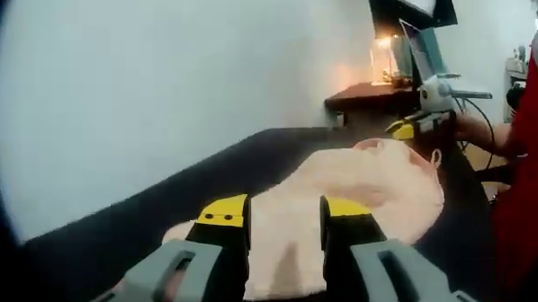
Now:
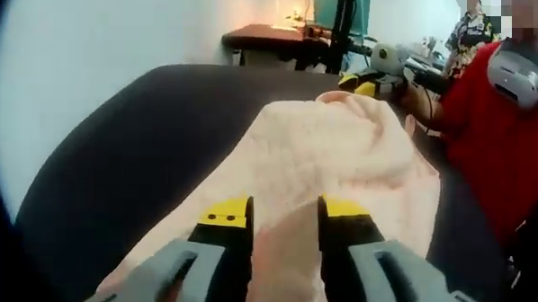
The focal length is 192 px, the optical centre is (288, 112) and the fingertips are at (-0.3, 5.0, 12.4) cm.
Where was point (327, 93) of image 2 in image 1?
[364, 141]
